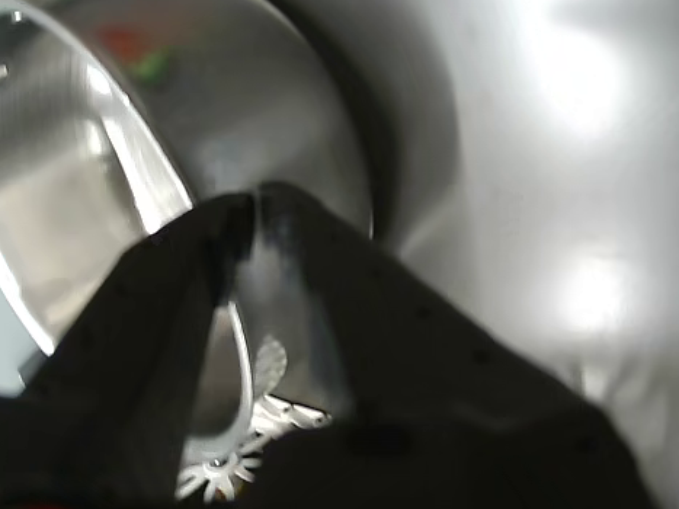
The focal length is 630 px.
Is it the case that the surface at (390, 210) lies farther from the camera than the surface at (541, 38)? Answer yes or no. Yes.
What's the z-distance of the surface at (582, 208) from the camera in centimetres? Approximately 21.3 cm.
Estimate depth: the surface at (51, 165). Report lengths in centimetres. Approximately 32.0 cm.
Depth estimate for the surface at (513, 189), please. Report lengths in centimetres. Approximately 22.6 cm.
